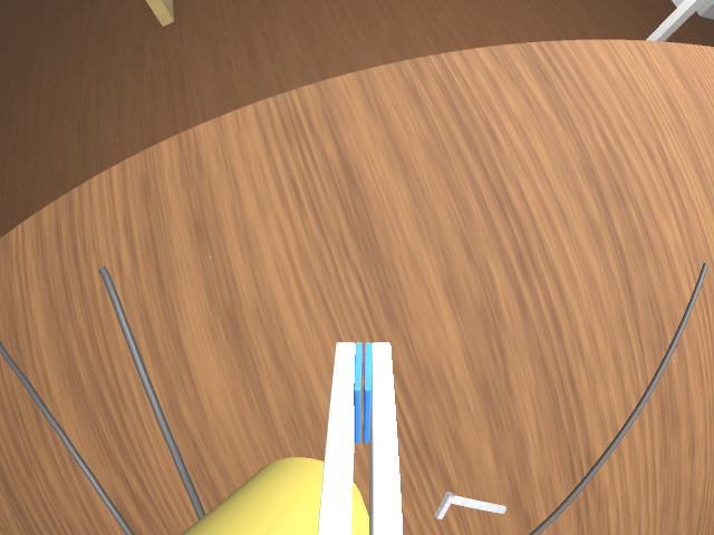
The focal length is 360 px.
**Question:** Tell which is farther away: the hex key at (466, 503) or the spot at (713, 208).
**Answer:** the spot at (713, 208)

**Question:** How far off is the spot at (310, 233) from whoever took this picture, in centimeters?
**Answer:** 16.7 cm

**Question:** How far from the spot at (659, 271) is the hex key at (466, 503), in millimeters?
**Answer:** 174 mm

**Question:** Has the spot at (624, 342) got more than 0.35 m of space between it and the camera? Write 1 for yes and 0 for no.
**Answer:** 0

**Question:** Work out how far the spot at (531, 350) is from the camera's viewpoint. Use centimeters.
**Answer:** 16.0 cm

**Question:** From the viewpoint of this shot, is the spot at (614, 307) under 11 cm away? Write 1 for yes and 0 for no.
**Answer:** 0

